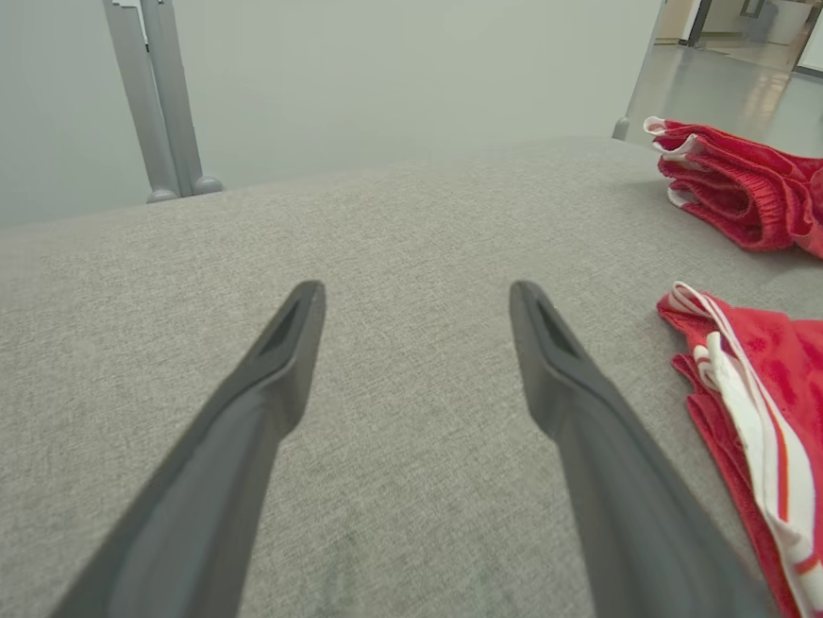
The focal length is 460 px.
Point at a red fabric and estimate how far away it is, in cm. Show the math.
Pixel: (769, 201)
Edges: (757, 250), (784, 153)
Apparent size = sqrt((784 - 757)**2 + (250 - 153)**2) = 101 px
Physical size ~ 7.2 cm
Distance from the camera = focal length * physical size / apparent size = 460 * 7.2 / 101 = 32.8 cm
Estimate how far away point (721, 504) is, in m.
0.179
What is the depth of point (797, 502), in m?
0.160
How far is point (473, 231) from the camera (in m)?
0.328
